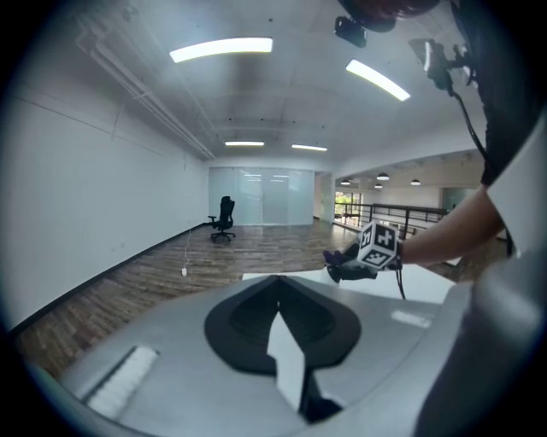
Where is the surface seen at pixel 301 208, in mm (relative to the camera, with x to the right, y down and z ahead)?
(1024, -224, 4780)

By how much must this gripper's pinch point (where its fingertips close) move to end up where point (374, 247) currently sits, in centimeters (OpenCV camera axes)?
(19.7, 1.3, 11.0)

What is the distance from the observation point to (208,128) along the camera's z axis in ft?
10.59

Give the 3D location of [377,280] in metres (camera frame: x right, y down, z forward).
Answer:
(0.438, 0.280, 0.426)

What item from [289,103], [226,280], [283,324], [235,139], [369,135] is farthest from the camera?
[235,139]

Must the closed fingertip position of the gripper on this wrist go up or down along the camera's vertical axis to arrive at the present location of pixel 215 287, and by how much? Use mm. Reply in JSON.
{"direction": "down", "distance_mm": 831}

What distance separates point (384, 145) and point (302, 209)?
3.34 metres

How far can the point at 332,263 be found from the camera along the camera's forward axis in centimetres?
37.1

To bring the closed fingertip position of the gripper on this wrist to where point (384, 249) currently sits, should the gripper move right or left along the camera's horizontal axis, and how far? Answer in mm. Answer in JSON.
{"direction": "right", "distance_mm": 217}

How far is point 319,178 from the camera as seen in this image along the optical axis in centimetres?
526.7

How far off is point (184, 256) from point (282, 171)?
156.38 inches

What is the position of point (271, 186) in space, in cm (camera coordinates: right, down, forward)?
(-9.5, -101.8, 458.7)

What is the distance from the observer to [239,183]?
14.643 ft

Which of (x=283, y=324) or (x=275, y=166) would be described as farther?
(x=275, y=166)

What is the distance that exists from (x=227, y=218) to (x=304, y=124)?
11.676 ft

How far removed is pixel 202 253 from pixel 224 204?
1.19 m

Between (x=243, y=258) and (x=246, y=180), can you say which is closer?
(x=243, y=258)

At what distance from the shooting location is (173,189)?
2717mm

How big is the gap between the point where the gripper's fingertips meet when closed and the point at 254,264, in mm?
2035

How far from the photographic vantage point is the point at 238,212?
453.8 centimetres

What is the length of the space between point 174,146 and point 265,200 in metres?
3.22

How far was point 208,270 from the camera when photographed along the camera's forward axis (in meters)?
1.68

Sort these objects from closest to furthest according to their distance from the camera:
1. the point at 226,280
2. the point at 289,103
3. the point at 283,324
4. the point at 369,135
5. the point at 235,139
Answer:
the point at 283,324 → the point at 226,280 → the point at 289,103 → the point at 369,135 → the point at 235,139

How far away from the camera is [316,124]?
132.47 inches

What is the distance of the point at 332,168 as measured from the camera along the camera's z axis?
15.444 feet

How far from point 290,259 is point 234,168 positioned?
373.0 centimetres

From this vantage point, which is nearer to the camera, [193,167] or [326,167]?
[193,167]
